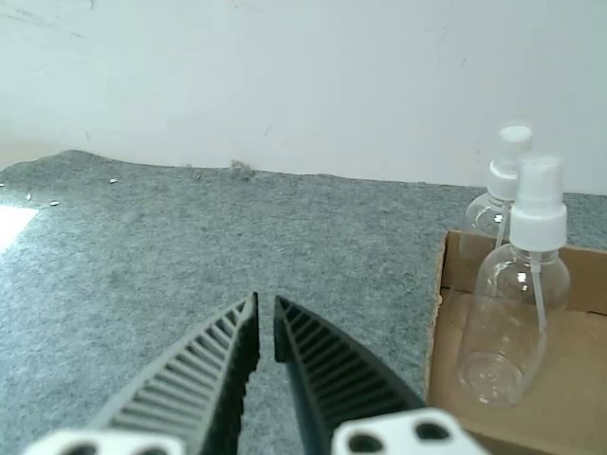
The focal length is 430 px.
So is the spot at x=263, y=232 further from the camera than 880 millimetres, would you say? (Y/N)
N
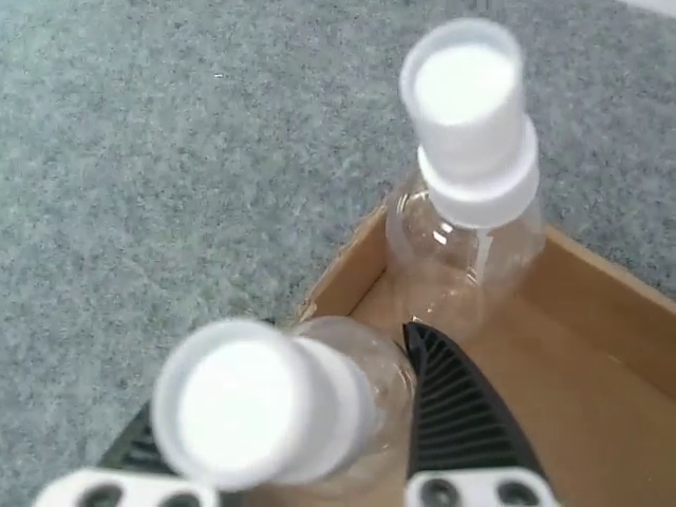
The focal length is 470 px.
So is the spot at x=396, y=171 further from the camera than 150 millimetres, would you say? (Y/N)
Y
